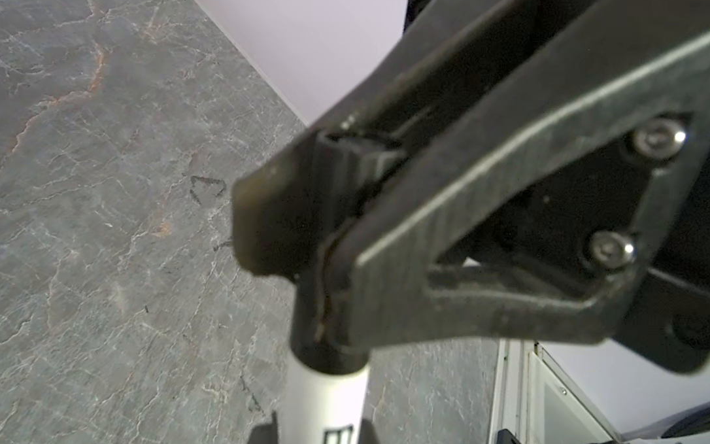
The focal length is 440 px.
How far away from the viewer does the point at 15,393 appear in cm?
25.0

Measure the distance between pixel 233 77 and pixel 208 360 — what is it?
1.218 ft

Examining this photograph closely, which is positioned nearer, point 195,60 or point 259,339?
point 259,339

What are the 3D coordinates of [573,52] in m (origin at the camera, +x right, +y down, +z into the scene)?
(0.034, -0.025, 0.073)

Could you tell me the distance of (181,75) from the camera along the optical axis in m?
0.506

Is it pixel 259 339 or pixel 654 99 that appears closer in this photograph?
pixel 654 99

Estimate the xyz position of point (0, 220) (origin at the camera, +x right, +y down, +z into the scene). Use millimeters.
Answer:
(-256, -1, 289)

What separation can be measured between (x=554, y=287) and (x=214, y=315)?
0.328m

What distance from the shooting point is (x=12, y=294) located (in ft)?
0.895

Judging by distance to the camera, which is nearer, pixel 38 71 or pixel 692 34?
pixel 692 34

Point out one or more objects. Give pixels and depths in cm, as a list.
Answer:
- held pen (327, 396): 6.9 cm

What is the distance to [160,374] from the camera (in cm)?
31.7

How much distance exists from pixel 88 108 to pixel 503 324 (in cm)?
43.4

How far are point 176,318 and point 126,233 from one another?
0.265ft

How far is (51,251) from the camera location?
0.998 ft

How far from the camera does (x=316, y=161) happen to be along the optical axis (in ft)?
0.208

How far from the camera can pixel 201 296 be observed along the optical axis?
0.375m

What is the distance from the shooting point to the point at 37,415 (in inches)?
9.95
